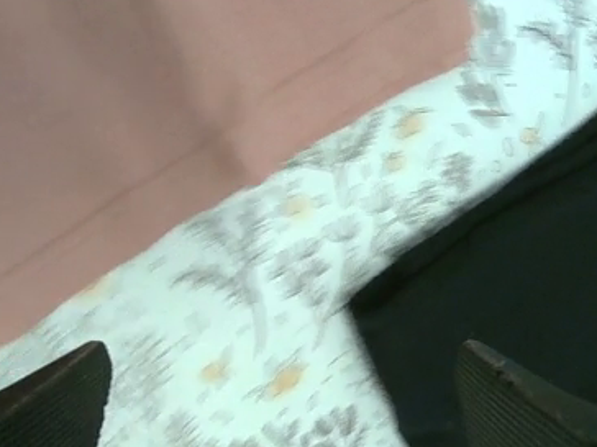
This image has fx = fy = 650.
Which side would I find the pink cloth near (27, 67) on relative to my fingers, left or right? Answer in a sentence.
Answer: The pink cloth near (27, 67) lies to the gripper's left.
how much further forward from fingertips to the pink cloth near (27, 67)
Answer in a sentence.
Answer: The approach depth from the fingertips to the pink cloth near (27, 67) is about 12.1 centimetres.
